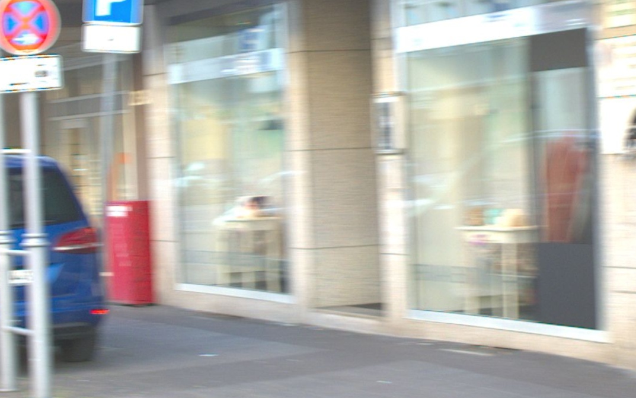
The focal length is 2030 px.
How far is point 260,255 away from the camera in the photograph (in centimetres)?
2109

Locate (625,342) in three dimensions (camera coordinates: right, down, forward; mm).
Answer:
(2055, 953, 13611)

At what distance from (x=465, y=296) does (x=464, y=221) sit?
60 cm

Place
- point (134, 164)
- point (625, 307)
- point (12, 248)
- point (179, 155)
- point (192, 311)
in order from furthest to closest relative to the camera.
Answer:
point (134, 164) → point (179, 155) → point (192, 311) → point (12, 248) → point (625, 307)

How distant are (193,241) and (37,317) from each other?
18.5 ft

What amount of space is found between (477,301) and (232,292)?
4251 mm

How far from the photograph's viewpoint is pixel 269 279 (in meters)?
21.3

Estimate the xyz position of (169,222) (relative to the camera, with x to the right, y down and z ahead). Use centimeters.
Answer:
(-159, 25, 2171)

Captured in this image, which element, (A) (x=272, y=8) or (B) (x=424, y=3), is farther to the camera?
(A) (x=272, y=8)

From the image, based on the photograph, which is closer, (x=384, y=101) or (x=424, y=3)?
(x=424, y=3)

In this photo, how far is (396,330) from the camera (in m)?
16.7

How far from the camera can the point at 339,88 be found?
17986 millimetres

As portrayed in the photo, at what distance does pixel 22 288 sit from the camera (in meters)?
14.4

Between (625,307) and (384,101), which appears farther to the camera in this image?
(384,101)

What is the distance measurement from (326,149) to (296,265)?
396cm

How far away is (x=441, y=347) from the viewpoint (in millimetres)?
15077

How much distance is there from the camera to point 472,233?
648 inches

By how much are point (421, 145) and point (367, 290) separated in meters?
2.28

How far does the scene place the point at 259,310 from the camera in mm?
19448

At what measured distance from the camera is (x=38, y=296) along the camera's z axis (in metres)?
15.3

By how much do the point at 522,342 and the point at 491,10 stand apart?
119 inches

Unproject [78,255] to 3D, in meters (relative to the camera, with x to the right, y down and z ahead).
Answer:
(-1.83, 0.43, 15.49)

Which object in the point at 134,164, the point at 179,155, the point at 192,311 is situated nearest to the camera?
the point at 192,311
